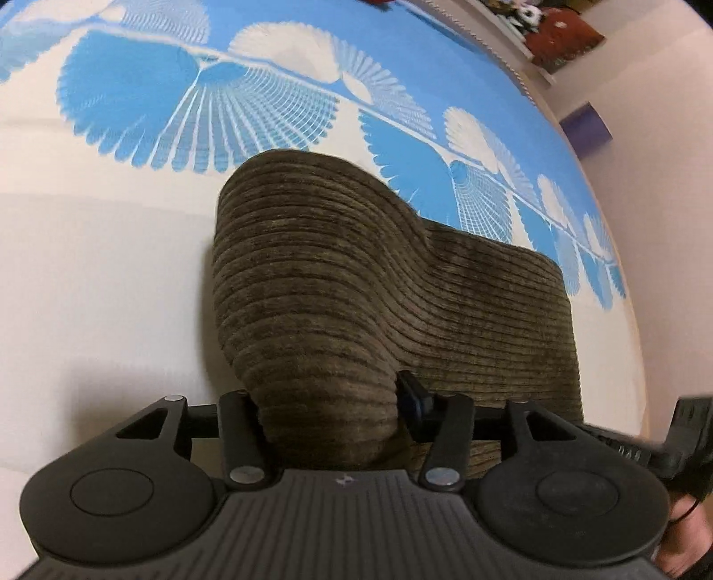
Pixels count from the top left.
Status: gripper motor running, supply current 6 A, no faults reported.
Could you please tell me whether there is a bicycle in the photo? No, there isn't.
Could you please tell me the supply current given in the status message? The supply current is 6 A.
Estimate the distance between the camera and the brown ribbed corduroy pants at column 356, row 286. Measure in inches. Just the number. 5.2
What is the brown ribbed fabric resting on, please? A blue-and-white patterned sheet
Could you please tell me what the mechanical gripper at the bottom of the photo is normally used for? Grasping and picking up objects
